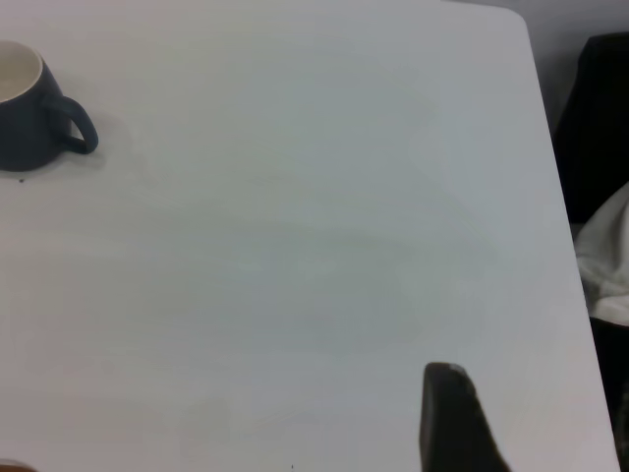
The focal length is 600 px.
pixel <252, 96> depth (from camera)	643 millimeters
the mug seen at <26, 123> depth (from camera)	514 millimeters
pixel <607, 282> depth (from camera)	814 millimeters
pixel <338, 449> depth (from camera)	460 millimeters
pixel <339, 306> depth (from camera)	524 millimeters
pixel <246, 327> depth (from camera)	505 millimeters
